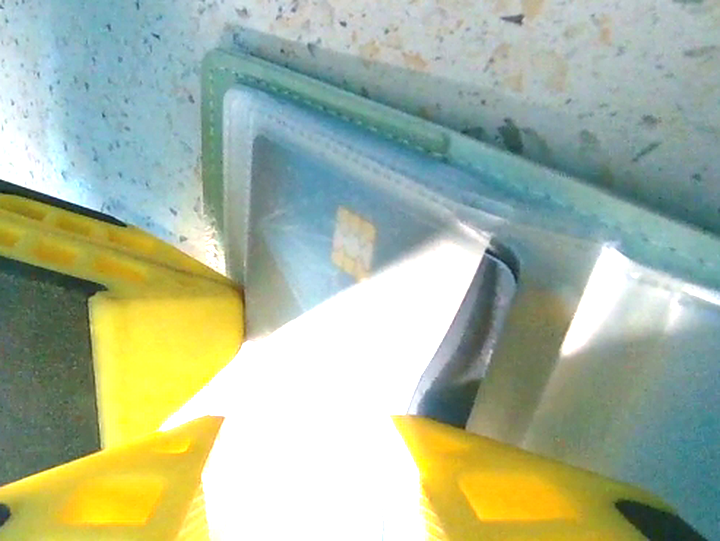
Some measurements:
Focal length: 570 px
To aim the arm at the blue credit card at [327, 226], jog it 0.1in to the right and 1.1in up.
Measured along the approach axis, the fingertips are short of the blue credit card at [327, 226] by 1.0in.
